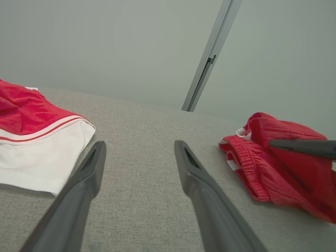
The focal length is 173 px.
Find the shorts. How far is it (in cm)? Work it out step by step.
Location: (287, 174)
Endpoints: (277, 204), (301, 125)
Size in pixels = sqrt((301 - 277)**2 + (204 - 125)**2) = 83 px
True size ~ 11.6 cm
Depth = focal length * true size / size in pixels = 173 * 11.6 / 83 = 24.2 cm
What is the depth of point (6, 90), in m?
0.238
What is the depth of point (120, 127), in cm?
31.4
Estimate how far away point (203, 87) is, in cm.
75.5
